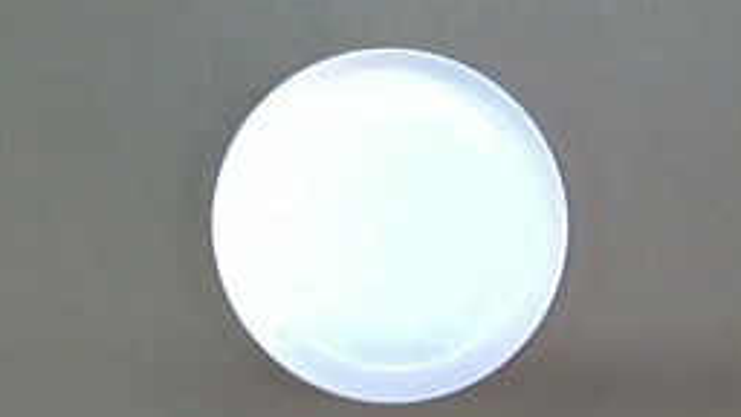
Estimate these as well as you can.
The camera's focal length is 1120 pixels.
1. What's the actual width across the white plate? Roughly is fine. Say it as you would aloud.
Nineteen centimetres.
